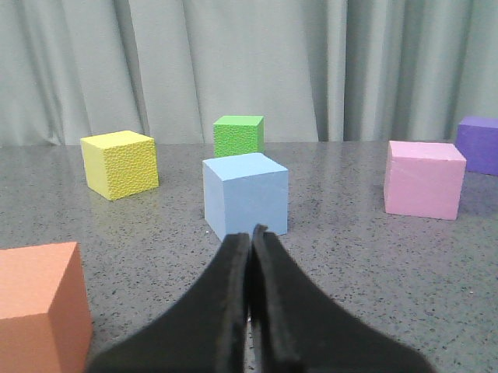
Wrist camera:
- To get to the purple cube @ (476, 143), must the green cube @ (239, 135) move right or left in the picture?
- Right
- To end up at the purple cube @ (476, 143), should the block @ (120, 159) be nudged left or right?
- Right
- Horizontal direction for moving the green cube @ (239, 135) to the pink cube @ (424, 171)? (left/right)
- Right
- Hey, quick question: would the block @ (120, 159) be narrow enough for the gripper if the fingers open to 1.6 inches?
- No
